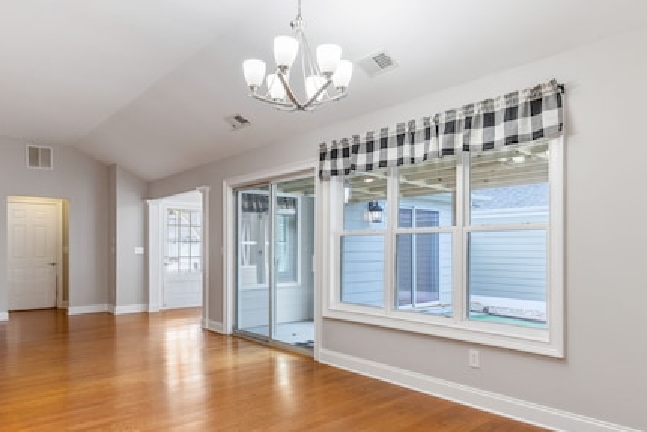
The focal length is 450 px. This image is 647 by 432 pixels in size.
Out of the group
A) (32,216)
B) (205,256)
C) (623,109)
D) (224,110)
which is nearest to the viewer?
(623,109)

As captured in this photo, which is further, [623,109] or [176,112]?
[176,112]

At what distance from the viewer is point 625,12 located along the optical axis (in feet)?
9.09

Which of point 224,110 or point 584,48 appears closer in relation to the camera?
point 584,48

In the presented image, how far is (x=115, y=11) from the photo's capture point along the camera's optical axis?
3.46 metres

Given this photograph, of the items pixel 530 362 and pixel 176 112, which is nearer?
pixel 530 362

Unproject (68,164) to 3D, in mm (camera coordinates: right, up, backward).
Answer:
(-4509, 885, -7902)

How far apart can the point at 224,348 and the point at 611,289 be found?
402 cm

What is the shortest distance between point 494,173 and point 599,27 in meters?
1.09

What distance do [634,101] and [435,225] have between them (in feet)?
5.18

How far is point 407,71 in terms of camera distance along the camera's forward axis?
364cm

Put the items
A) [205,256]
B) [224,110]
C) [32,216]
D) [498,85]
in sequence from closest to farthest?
[498,85] → [224,110] → [205,256] → [32,216]

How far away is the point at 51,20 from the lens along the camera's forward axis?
3606mm

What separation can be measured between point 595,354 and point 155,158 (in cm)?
638

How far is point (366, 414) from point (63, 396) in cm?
245

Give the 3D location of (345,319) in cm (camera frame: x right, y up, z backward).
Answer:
(21, -105, -447)

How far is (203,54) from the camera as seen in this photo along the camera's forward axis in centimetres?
415

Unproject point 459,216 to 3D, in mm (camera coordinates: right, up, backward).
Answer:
(1075, -12, -3669)

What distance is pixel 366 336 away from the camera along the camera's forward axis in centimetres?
427

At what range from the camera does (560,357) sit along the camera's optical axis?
9.75ft

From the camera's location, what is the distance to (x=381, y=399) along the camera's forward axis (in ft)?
11.6

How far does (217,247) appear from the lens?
633 cm

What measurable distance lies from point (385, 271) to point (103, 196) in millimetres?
6288
